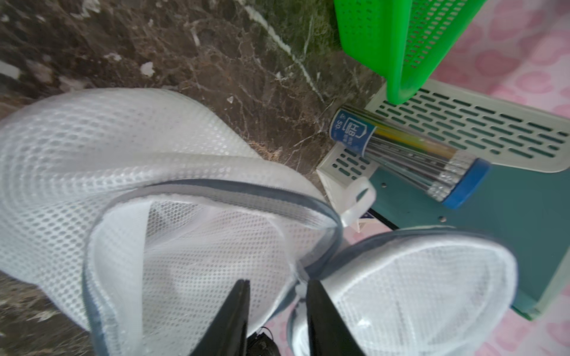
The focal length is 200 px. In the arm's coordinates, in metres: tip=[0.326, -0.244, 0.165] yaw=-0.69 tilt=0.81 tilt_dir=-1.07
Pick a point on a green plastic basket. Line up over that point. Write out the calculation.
Green plastic basket: at (398, 36)
Spot straight below the gripper: (158, 152)
Offset right in the image ≈ 0.172 m
Offset up in the image ≈ 0.073 m
Image right, in the arm's axes = (cos(yaw), sin(yaw)) = (cos(-0.69), sin(-0.69)) = (0.771, -0.637)
Image up, in the arm's axes = (-sin(yaw), cos(yaw)) = (0.637, 0.771)
Move = offset right × image right + offset up × image up = 0.172 × (0.771, -0.637) + 0.073 × (0.637, 0.771) = (0.179, -0.053) m
Goal = tip + move = (0.326, -0.244) + (0.179, -0.053) = (0.505, -0.297) m
Distance to move = √(0.179² + (-0.053)²) = 0.187 m
Already lined up (within 0.02 m)? 0.187 ≥ 0.02, so no
